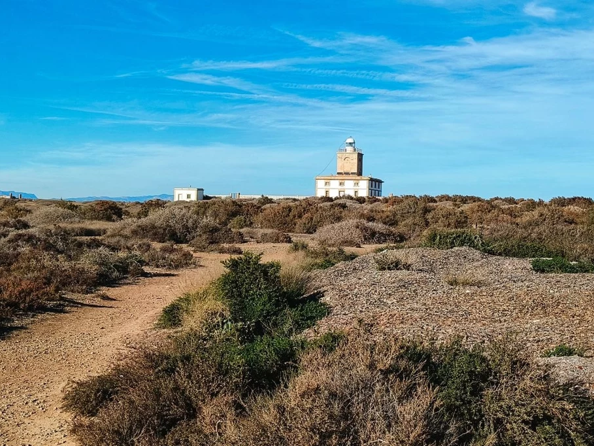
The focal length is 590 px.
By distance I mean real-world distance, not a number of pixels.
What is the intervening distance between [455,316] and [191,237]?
20.0 metres

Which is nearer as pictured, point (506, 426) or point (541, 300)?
point (506, 426)

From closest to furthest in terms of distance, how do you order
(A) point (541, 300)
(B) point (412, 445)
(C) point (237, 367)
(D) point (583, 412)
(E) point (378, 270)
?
(B) point (412, 445) < (D) point (583, 412) < (C) point (237, 367) < (A) point (541, 300) < (E) point (378, 270)

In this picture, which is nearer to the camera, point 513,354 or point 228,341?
point 513,354

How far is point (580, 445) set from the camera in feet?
14.6

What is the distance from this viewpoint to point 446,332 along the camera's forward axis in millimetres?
7979

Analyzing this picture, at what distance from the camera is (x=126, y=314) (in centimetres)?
1225

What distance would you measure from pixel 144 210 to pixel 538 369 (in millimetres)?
35971

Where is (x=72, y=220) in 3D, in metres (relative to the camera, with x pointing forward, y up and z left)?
(32.91, 0.16, 12.52)

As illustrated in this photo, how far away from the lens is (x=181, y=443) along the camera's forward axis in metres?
4.65

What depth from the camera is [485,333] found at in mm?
8001

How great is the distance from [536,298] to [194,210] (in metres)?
29.0

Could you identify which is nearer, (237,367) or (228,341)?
(237,367)

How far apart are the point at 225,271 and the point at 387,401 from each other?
25.6 ft

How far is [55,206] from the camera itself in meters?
35.2

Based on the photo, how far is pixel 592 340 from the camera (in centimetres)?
785

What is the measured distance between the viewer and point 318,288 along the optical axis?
38.1ft

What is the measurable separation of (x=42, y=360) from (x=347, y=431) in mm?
6418

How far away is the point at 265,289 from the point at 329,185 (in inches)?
2756

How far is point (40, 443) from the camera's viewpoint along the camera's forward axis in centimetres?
581

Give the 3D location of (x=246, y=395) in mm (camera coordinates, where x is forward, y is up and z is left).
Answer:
(5337, -1562, 455)

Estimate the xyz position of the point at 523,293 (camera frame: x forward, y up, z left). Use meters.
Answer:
(10.93, -1.30, -4.20)

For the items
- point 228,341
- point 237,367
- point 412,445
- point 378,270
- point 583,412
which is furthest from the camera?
point 378,270
